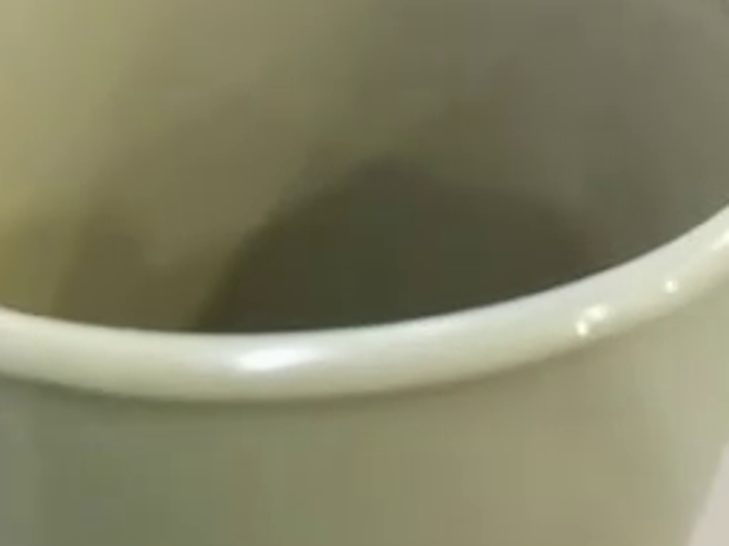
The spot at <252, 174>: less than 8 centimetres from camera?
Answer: No
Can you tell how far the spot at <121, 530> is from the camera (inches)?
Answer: The spot at <121, 530> has a depth from the camera of 2.5 inches.
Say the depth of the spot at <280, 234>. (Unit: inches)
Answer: From where the picture was taken, the spot at <280, 234> is about 5.3 inches away.
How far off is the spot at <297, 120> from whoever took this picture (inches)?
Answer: The spot at <297, 120> appears at a camera distance of 5.0 inches.
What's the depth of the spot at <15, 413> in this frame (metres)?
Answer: The range from the camera to the spot at <15, 413> is 0.059 metres.
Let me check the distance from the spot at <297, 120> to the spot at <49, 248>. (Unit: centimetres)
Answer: The direct distance between the spot at <297, 120> and the spot at <49, 248> works out to 3.4 centimetres.
